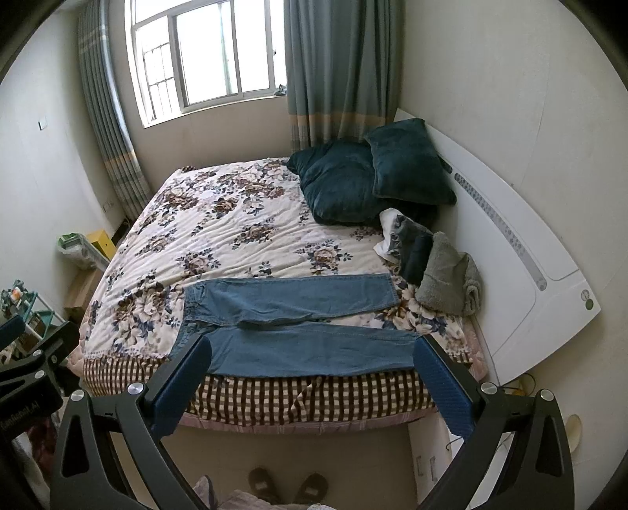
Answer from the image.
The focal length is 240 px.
Check which of point (500, 188) and the floral quilt at (236, 235) is farther from the camera.

the floral quilt at (236, 235)

Which is closest to the camera between point (204, 424) and point (396, 209)?

point (204, 424)

Depth-wise, the brown checked sheet at (314, 396) or point (401, 136): which comes first?

the brown checked sheet at (314, 396)

